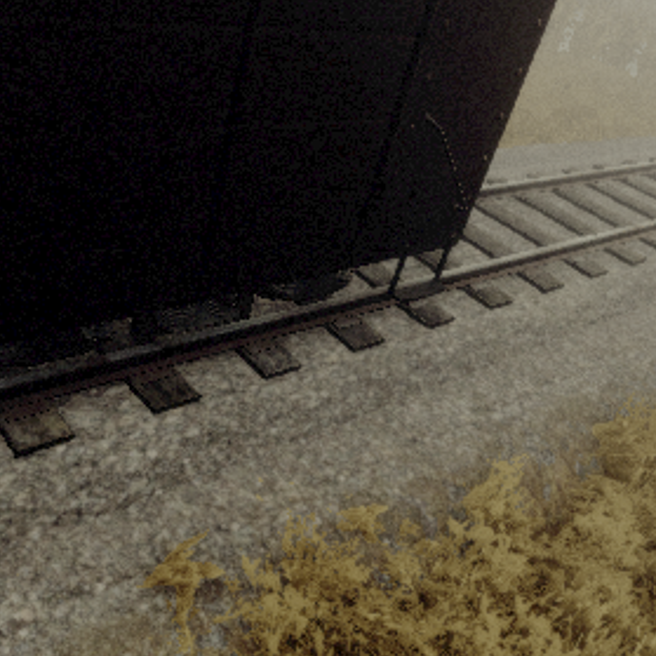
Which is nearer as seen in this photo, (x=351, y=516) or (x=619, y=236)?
(x=351, y=516)

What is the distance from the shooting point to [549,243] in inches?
395

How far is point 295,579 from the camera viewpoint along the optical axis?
4732 millimetres

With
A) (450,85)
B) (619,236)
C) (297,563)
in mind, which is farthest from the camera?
(619,236)

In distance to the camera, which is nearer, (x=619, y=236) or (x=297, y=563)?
(x=297, y=563)

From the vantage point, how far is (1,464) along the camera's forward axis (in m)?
4.67

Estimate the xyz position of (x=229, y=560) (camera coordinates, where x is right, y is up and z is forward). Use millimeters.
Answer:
(-648, -1510, 4739)

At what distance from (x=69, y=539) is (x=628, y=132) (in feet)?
55.7

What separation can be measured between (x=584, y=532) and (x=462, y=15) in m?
4.00

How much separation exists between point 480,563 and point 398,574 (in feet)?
2.13

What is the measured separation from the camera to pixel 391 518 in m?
5.54

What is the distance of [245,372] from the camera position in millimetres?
6152

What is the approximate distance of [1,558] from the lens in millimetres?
4284

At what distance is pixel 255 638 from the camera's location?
14.7 feet

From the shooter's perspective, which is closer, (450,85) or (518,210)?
(450,85)

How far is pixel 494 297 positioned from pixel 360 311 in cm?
182

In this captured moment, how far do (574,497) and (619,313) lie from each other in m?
3.25

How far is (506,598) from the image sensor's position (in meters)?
5.23

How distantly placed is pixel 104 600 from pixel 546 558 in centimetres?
358

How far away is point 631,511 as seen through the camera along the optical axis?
6138mm

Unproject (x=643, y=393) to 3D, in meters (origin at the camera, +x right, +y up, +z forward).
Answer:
(3.25, -0.72, 8.06)

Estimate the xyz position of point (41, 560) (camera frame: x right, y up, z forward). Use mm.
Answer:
(-1728, -1407, 4345)

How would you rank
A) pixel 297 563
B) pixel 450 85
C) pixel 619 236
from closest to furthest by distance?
pixel 297 563 → pixel 450 85 → pixel 619 236
